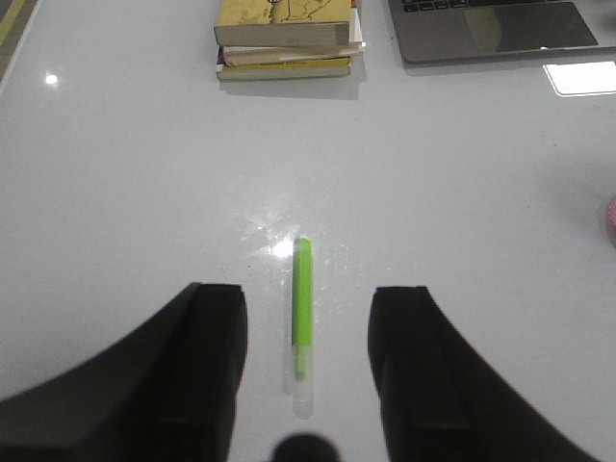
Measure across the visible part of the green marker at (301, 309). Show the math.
Real size ~ 14.1 cm
Edges: (301, 238), (302, 418)
Apparent size = sqrt((302 - 301)**2 + (418 - 238)**2) = 180 px
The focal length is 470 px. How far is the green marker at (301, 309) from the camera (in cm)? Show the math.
Distance from the camera = focal length * real size / apparent size = 470 * 14.1 / 180 = 36.8 cm
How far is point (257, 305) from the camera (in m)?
0.391
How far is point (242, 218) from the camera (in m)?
0.440
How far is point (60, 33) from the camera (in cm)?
61.8
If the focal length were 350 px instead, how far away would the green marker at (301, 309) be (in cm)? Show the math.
Distance from the camera = focal length * real size / apparent size = 350 * 14.1 / 180 = 27.4 cm
